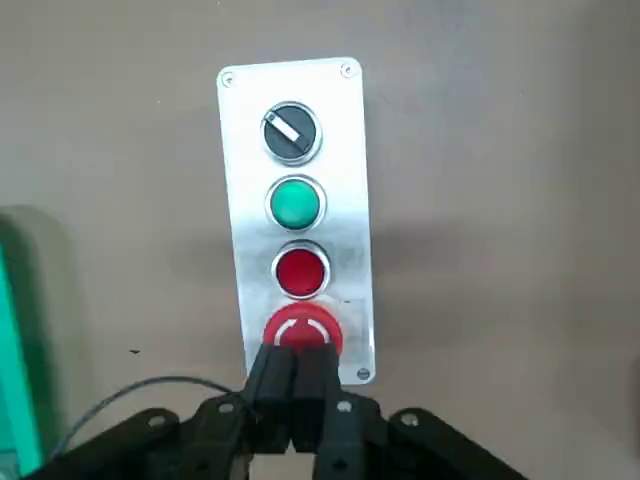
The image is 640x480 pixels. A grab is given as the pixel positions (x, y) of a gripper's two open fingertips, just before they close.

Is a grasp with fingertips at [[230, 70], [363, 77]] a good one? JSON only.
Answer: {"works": false, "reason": "misses"}

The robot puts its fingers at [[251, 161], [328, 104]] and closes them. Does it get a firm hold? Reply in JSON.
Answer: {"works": true}

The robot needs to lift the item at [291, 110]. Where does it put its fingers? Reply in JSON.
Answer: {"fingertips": [[247, 163], [336, 105]]}

